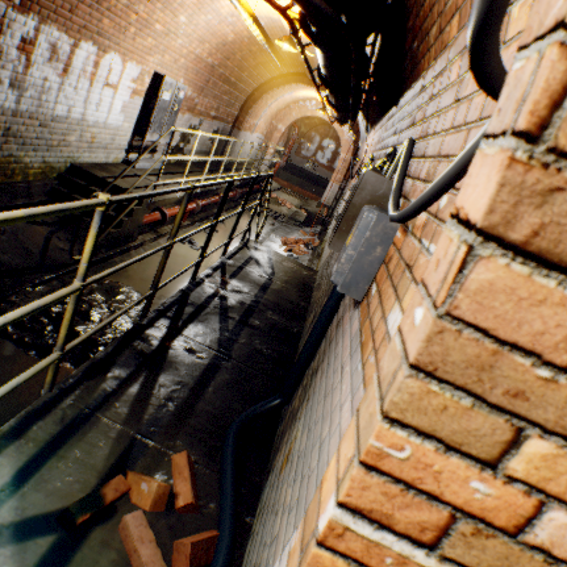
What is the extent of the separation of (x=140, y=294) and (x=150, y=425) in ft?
12.3

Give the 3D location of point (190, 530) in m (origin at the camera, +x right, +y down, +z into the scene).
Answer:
(-0.46, 1.22, 2.09)

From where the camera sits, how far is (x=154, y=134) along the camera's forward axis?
875 centimetres

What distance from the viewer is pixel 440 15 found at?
1.95 metres

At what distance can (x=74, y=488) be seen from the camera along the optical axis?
2022 mm

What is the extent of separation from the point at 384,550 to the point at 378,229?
4.75 feet

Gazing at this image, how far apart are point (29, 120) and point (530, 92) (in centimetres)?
681

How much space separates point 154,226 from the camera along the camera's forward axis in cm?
840

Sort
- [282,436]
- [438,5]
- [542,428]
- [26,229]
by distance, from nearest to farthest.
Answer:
1. [542,428]
2. [438,5]
3. [282,436]
4. [26,229]

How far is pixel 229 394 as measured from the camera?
3.21 meters

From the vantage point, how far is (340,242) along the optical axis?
231 cm

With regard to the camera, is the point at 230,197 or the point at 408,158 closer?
the point at 408,158

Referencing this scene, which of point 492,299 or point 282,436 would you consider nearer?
point 492,299

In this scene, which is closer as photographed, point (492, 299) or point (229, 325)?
point (492, 299)

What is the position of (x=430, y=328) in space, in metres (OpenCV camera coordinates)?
(0.16, 0.05, 0.47)

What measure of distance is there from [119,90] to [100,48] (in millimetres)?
1038

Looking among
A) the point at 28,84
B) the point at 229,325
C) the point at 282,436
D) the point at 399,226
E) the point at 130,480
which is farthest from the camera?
the point at 28,84

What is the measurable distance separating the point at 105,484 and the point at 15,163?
5496mm

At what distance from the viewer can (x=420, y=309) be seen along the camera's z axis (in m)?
0.53

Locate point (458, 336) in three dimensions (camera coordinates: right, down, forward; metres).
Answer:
(0.19, 0.06, 0.47)

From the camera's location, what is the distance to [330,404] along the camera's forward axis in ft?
5.64

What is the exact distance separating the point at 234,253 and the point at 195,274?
1.63m

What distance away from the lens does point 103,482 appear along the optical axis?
2.12m
